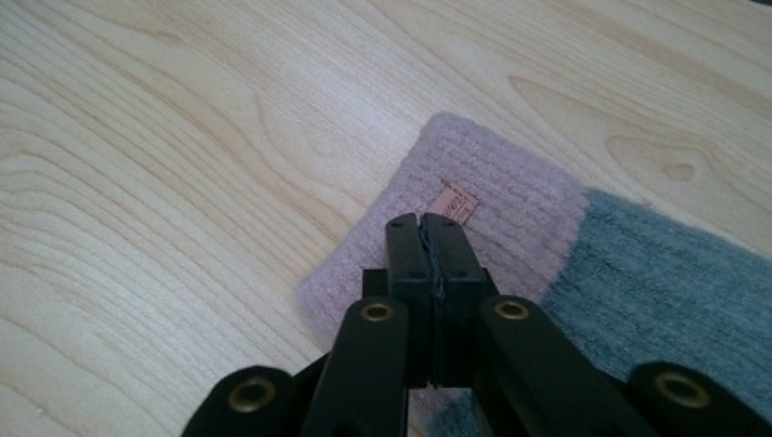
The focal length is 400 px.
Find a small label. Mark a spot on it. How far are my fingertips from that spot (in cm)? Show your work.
Where the fingertips would meet: at (416, 241), depth ≈ 11.2 cm
Small label: at (454, 204), depth ≈ 11.7 cm
Forward = object depth - fingertip depth = 11.7 - 11.2 = 0.5 cm
Right of the fingertips ≈ 1.1 cm
Down from the fingertips ≈ -1.0 cm
Straight-line distance = √(forward² + right² + down²) = √(0.5² + 1.1² + (-1.0)²) = 1.6 cm
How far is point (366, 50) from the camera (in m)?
0.154
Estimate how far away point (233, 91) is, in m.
0.152
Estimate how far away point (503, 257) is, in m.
0.107
